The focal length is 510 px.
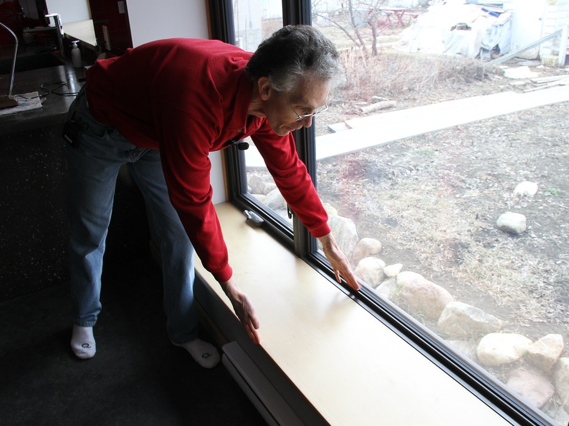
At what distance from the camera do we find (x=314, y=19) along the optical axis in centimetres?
165

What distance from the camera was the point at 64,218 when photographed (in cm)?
233

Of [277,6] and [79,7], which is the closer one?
[277,6]

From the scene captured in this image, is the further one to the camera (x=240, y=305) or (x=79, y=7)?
(x=79, y=7)

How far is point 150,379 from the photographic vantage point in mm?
1883

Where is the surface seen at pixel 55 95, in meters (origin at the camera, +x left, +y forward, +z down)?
(1.04, 2.31, -0.53)

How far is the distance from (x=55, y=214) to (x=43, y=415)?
0.90 metres

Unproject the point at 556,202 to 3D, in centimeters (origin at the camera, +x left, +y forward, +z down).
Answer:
(-58, 108, -2)

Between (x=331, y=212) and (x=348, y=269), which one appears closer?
(x=348, y=269)

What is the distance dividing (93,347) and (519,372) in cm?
154

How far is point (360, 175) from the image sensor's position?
1.69m

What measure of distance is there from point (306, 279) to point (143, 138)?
0.77 metres

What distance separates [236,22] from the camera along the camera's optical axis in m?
2.11

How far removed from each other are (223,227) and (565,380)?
1464 millimetres

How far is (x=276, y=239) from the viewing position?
2.15m

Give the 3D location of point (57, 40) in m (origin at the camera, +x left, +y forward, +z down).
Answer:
(1.77, 3.97, -1.34)

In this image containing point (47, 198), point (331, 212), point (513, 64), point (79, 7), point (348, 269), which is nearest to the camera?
point (513, 64)

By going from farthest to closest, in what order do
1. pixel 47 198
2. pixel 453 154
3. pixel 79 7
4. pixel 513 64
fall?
pixel 79 7 → pixel 47 198 → pixel 453 154 → pixel 513 64

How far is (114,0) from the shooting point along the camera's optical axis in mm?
2212

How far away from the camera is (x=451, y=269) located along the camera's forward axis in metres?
1.43

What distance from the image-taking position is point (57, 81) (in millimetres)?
2628

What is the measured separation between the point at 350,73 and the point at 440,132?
0.36 meters

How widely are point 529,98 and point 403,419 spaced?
80 cm
